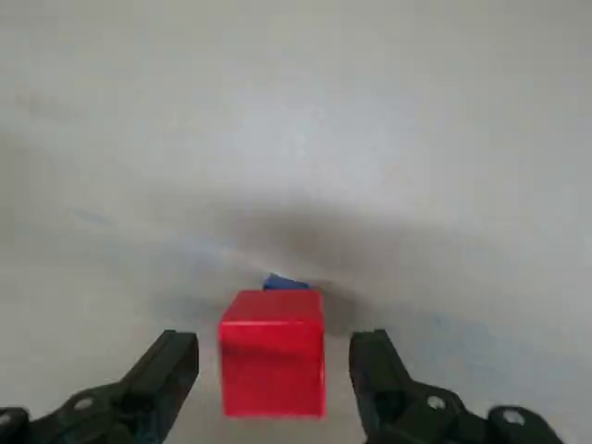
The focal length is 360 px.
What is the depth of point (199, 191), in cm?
26.4
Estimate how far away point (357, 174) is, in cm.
25.8
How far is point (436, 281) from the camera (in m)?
0.262
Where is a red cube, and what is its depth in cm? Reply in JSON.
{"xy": [270, 328], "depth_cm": 16.2}
